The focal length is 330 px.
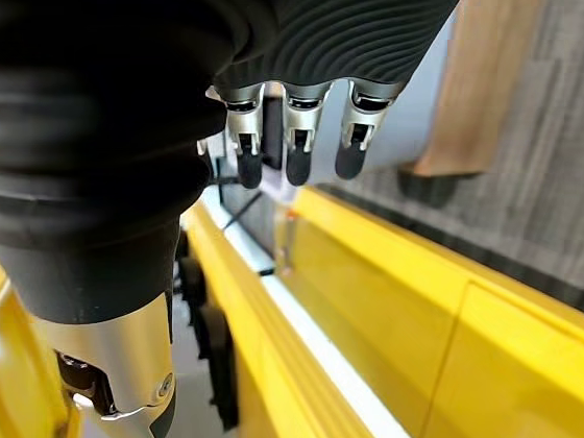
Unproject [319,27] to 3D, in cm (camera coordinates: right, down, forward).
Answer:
(0.6, -4.4, 8.0)

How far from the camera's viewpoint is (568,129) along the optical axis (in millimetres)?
536

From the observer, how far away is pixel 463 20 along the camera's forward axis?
534 mm

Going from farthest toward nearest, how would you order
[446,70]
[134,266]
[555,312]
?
[446,70] → [555,312] → [134,266]

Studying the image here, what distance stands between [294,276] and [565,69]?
85.3cm

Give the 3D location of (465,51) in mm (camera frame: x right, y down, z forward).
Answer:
(275, -265, 554)

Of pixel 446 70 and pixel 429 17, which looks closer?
pixel 429 17

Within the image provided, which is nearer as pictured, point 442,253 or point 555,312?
point 555,312

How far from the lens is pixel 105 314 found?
2.47 inches

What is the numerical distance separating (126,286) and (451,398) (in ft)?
2.15

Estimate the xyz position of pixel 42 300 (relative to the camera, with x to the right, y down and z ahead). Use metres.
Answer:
(-0.046, 0.015, 0.059)

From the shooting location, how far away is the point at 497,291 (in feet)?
1.53

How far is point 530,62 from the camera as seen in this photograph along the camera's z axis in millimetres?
573

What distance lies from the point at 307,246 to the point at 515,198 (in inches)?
21.50

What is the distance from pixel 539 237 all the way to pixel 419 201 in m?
0.27

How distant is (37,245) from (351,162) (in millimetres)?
138

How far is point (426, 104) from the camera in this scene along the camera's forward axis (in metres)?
0.57

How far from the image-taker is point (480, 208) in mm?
683

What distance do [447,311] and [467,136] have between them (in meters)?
0.31

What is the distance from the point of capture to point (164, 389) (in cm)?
8.1

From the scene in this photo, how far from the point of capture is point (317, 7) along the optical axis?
0.242ft

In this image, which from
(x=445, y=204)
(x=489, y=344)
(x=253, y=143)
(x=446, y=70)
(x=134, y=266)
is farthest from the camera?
(x=445, y=204)

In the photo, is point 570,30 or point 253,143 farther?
point 570,30
